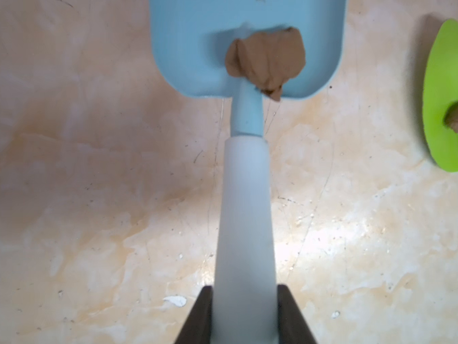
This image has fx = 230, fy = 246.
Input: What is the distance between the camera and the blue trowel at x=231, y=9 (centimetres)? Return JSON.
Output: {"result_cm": 9.2}
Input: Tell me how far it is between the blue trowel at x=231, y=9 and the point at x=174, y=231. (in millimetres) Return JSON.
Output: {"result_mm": 139}
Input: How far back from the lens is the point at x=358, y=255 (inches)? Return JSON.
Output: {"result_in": 7.0}
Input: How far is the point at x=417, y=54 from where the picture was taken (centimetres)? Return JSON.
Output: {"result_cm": 16.1}
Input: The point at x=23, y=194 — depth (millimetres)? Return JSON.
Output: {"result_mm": 171}
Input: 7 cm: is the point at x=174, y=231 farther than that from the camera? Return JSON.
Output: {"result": true}
